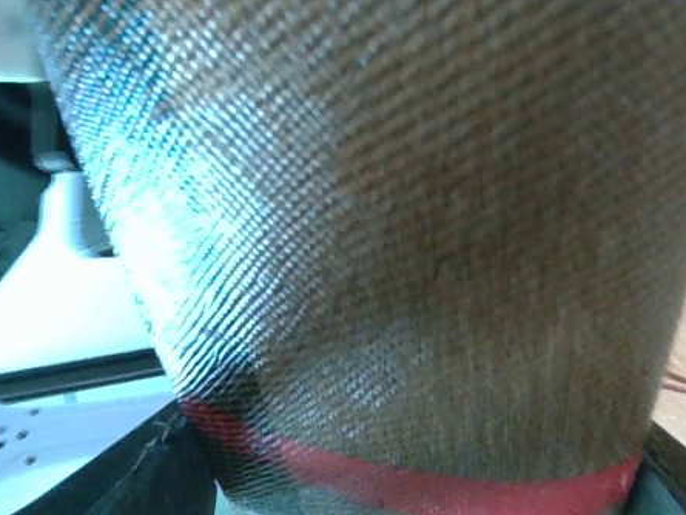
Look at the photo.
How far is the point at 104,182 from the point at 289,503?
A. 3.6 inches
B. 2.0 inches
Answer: B. 2.0 inches
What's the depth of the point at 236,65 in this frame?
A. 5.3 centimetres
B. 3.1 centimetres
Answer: A. 5.3 centimetres
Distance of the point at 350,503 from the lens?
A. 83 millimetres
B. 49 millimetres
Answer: A. 83 millimetres
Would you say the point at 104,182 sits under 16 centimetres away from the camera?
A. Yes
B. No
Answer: A. Yes
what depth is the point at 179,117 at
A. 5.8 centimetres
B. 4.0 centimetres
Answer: A. 5.8 centimetres
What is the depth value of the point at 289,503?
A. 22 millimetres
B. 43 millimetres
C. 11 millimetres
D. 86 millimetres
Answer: D. 86 millimetres
